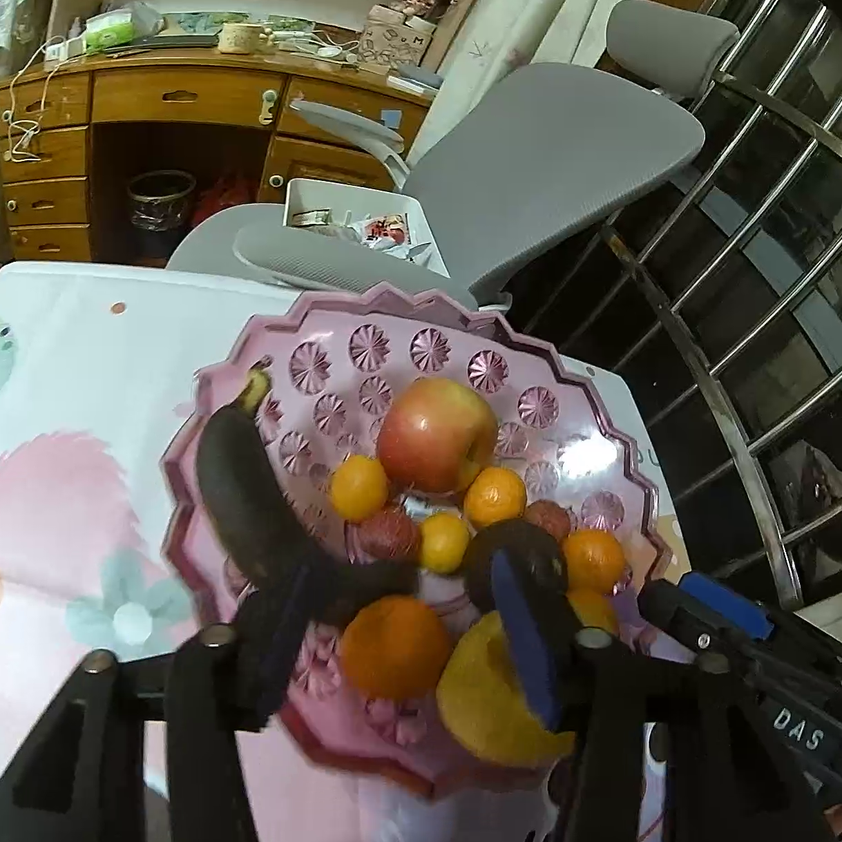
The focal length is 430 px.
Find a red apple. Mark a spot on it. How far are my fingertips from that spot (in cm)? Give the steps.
Where the fingertips would meet: at (399, 559), depth ≈ 13.1 cm
Red apple: at (438, 433), depth ≈ 21.6 cm
Forward = object depth - fingertip depth = 21.6 - 13.1 = 8.5 cm
Right of the fingertips ≈ 2.0 cm
Down from the fingertips ≈ -4.2 cm
Straight-line distance = √(forward² + right² + down²) = √(8.5² + 2.0² + (-4.2)²) = 9.7 cm
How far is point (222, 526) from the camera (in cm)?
14.5
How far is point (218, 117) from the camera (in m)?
0.688
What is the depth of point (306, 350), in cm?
22.6
